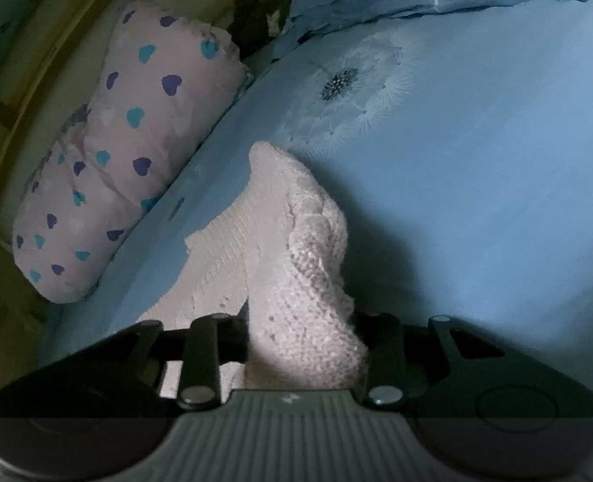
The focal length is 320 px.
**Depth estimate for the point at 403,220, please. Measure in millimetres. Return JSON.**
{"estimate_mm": 149}

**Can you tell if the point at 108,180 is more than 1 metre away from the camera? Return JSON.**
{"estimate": false}

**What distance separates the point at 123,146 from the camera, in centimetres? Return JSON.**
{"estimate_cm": 59.2}

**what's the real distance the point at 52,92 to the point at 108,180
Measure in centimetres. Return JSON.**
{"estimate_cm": 79.3}

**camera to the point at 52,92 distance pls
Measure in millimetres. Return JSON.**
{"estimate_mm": 915}

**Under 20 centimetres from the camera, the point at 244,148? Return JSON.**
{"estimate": false}

